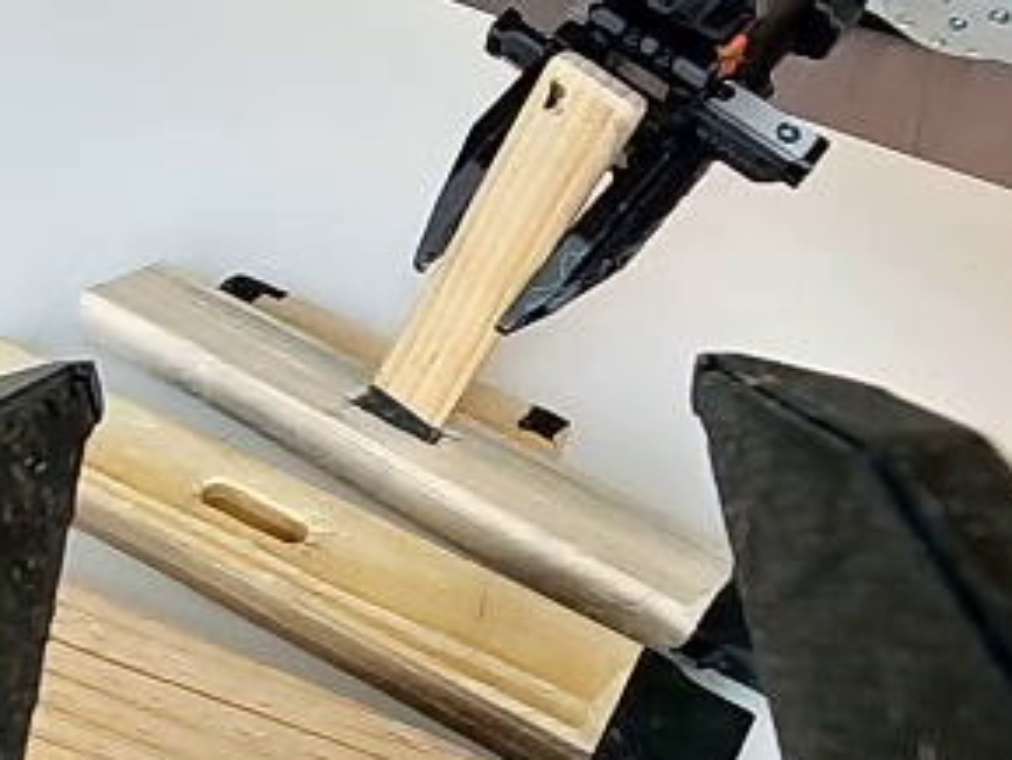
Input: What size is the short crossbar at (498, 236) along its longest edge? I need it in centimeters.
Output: 10.5 centimeters
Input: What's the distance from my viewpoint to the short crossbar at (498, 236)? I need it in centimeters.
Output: 28.1 centimeters
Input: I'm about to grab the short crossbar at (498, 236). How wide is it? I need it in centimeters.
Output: 2.4 centimeters
